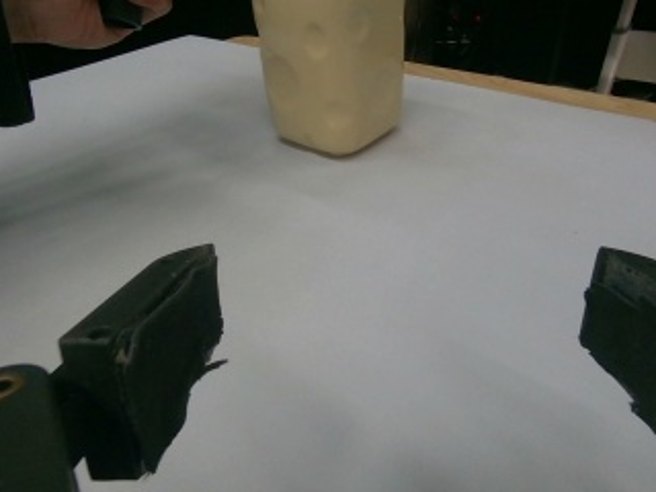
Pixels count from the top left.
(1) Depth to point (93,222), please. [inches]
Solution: 11.3
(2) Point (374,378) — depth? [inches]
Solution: 7.0
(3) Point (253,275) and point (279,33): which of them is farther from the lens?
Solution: point (279,33)
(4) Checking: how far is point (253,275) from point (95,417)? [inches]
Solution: 6.6
